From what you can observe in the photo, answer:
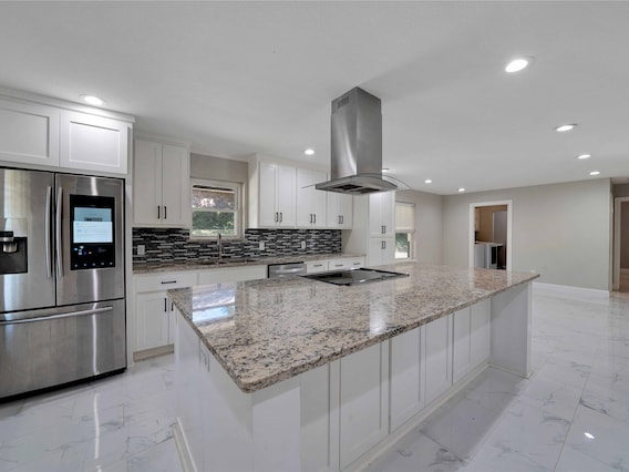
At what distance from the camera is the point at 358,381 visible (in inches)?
57.1

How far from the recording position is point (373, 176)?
7.13 ft

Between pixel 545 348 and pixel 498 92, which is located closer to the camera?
pixel 498 92

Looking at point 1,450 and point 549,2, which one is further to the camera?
point 1,450

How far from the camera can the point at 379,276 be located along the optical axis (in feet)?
7.48

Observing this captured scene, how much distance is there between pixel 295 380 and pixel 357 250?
4.07 m

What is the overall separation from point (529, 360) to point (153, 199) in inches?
155

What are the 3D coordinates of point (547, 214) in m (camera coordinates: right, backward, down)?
(4.79, -5.99, -0.44)

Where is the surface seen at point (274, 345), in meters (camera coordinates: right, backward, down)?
(-0.13, -0.93, 0.36)

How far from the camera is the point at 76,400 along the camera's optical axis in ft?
6.91

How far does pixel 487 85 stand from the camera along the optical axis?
2.05 meters

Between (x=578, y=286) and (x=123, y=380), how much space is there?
24.4ft

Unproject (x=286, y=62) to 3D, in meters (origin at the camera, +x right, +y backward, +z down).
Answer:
(-0.18, -1.76, -1.07)

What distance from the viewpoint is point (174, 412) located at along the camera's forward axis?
1971 mm

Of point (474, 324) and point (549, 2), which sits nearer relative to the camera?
point (549, 2)

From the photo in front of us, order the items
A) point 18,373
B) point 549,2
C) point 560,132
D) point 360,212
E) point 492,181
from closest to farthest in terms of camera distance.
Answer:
1. point 549,2
2. point 18,373
3. point 560,132
4. point 360,212
5. point 492,181

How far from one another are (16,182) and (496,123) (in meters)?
4.01

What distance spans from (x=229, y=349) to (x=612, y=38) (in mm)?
2422

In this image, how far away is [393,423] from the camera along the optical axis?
169 cm

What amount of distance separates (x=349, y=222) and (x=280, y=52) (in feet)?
11.2

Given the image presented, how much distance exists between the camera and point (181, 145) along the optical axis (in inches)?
125

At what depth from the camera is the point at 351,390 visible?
4.67 ft

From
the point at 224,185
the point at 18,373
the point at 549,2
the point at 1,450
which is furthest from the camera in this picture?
the point at 224,185
